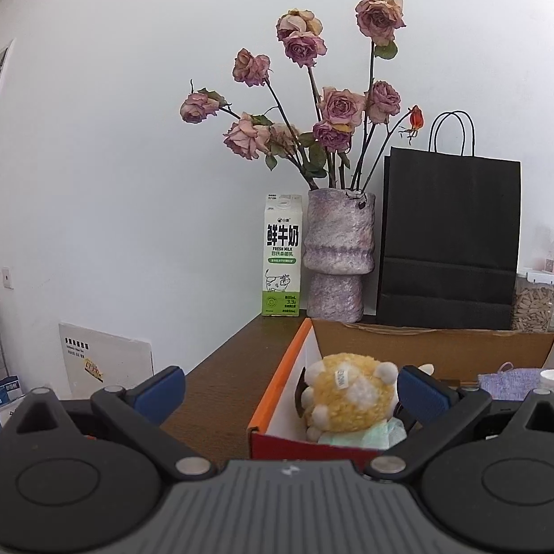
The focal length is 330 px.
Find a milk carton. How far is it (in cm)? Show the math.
Location: (283, 210)
Endpoints: (280, 315), (284, 194)
Size in the image = sqrt((284 - 280)^2 + (315 - 194)^2) = 121 px
Actual size ≈ 23.2 cm
Distance from the camera = focal length * actual size / size in the image = 330 * 23.2 / 121 = 63.3 cm
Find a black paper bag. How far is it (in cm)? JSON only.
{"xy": [451, 210], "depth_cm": 53.4}
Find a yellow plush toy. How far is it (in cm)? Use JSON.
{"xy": [350, 393], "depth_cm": 19.6}
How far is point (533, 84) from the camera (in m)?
0.52
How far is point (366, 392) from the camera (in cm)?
19.5
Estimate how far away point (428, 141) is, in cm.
59.8
